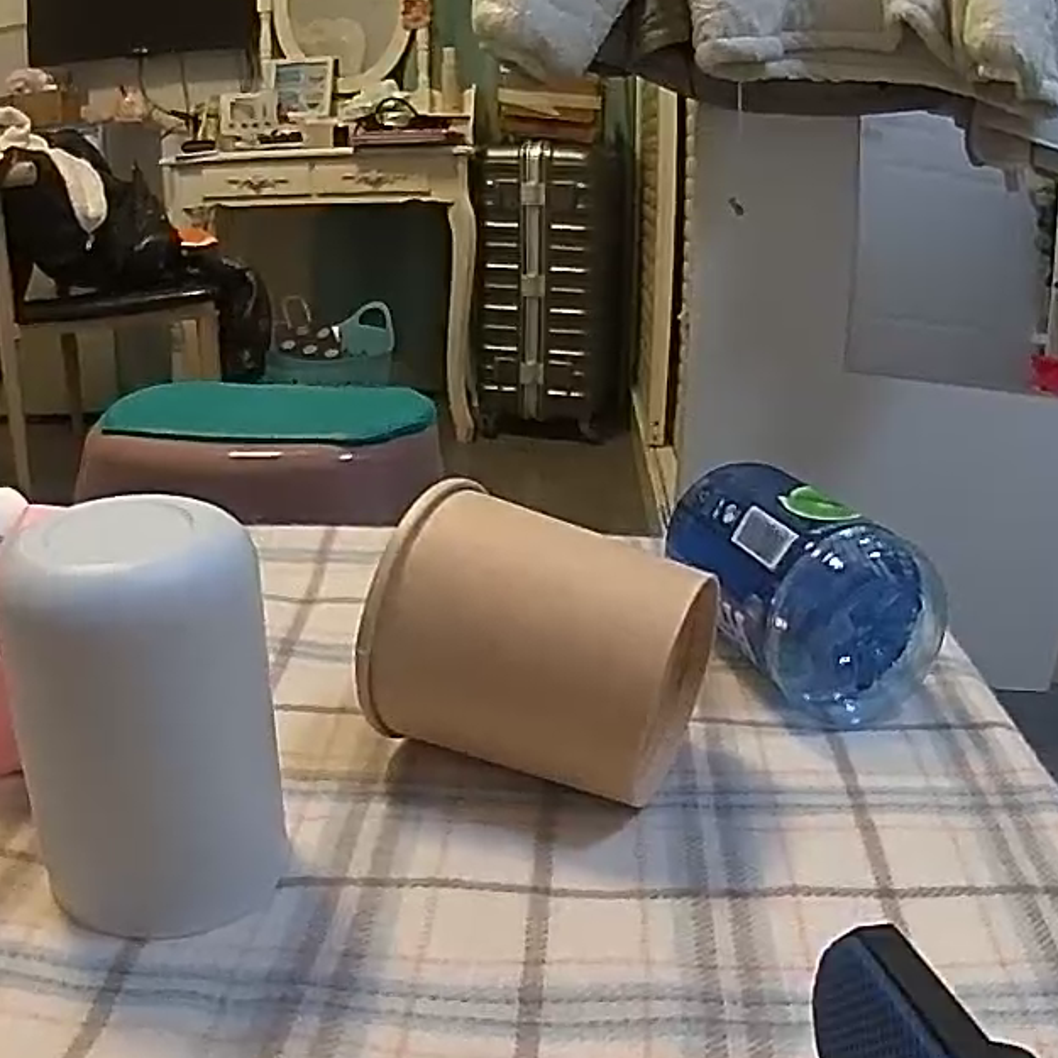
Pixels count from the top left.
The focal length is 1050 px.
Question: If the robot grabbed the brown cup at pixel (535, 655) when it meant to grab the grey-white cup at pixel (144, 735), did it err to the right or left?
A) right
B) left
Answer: A) right

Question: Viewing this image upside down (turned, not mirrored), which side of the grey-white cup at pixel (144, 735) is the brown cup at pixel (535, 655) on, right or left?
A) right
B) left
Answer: B) left

